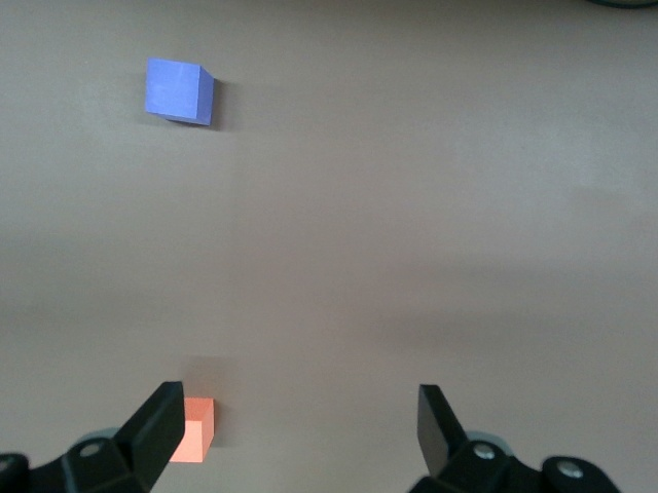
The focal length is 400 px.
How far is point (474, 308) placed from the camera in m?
0.576

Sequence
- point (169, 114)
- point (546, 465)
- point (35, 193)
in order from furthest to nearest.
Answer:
point (35, 193), point (169, 114), point (546, 465)

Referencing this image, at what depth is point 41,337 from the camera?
0.560 meters

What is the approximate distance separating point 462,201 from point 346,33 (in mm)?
269

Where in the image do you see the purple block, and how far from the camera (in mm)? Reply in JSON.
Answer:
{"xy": [179, 90], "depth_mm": 454}

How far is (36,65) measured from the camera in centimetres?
49.9

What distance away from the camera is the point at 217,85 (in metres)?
0.512

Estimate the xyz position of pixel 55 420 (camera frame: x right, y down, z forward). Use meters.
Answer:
(-0.409, 0.256, 0.583)

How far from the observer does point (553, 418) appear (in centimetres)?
61.2

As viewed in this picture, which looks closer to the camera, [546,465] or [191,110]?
[546,465]

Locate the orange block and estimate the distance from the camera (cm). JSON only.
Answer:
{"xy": [195, 429], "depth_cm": 53.3}

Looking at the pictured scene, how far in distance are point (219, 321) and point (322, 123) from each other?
310 millimetres

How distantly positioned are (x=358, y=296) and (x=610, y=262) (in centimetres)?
36.9

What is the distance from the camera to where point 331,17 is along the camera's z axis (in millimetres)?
502

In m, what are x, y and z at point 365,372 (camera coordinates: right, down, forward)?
(0.050, 0.184, 0.587)

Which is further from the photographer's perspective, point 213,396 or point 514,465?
point 213,396

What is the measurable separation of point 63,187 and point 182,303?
22.0 centimetres

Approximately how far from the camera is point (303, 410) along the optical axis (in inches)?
23.41

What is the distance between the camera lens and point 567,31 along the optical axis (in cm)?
51.5
